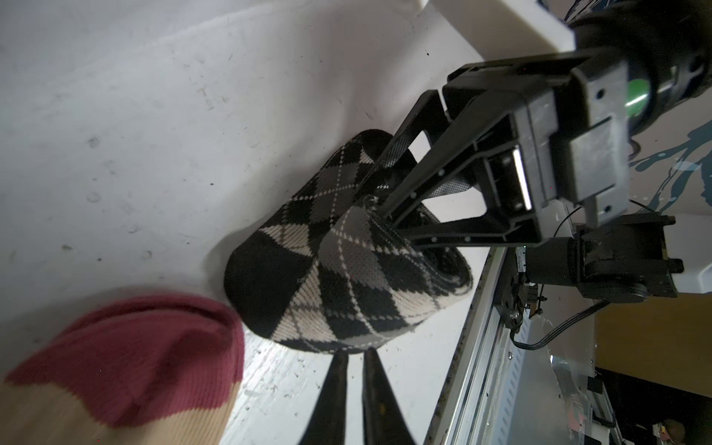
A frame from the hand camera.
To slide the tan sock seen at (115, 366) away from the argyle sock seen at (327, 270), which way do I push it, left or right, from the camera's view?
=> left
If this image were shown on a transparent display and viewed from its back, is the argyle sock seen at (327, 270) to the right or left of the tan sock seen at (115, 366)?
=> left
